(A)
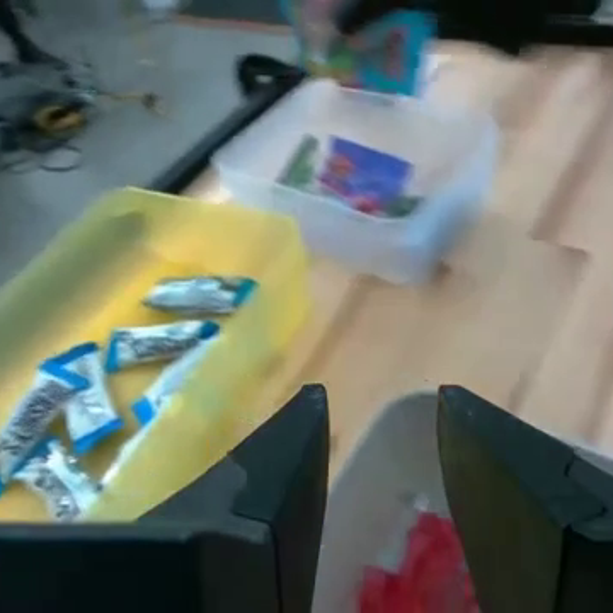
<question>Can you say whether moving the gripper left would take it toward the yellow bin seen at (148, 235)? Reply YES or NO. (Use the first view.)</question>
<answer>YES</answer>
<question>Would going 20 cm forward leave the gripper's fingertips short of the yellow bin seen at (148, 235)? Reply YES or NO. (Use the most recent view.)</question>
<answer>YES</answer>
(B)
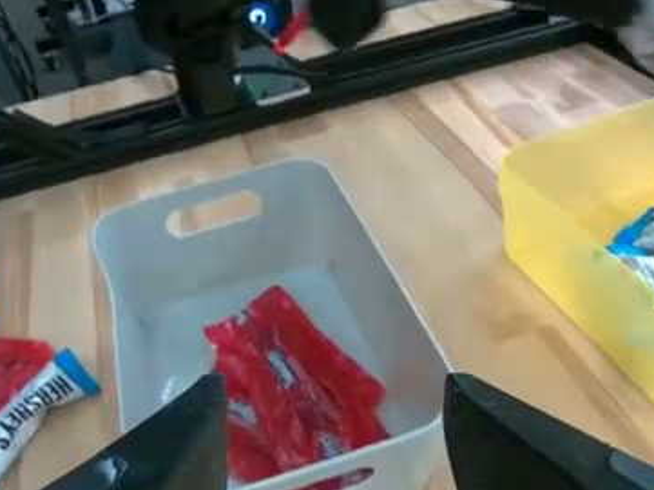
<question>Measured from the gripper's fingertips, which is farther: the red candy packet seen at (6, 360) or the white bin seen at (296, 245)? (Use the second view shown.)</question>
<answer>red candy packet</answer>
